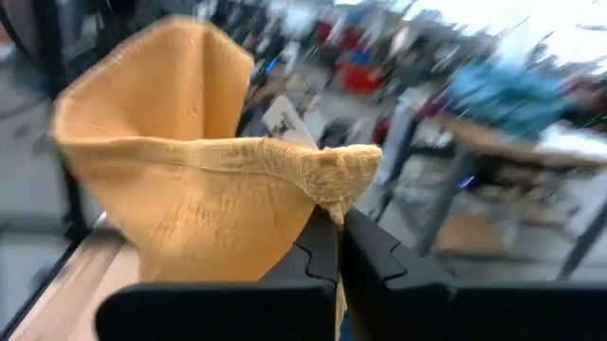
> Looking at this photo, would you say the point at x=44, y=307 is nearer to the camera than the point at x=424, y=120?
yes
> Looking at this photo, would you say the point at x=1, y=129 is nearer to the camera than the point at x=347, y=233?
no
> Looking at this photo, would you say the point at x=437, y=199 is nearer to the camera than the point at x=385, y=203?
yes
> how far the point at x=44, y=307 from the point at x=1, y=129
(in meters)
2.63 meters
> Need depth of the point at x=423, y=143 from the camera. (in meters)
2.06 meters
